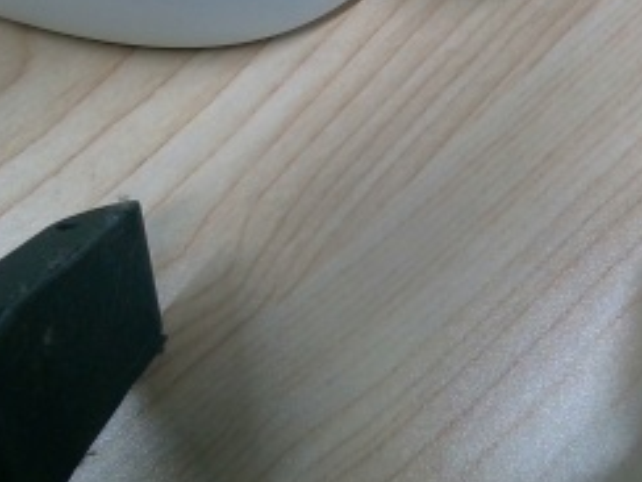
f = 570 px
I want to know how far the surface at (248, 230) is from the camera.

~10.3 centimetres.

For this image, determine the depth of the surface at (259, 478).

~8.7 centimetres.

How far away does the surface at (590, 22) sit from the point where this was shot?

~11.3 centimetres.

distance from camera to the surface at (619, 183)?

~9.9 centimetres.

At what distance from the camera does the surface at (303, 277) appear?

~9.8 centimetres.

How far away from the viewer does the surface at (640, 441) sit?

~8.2 centimetres.

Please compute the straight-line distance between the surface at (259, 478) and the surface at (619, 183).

~8.0 centimetres.

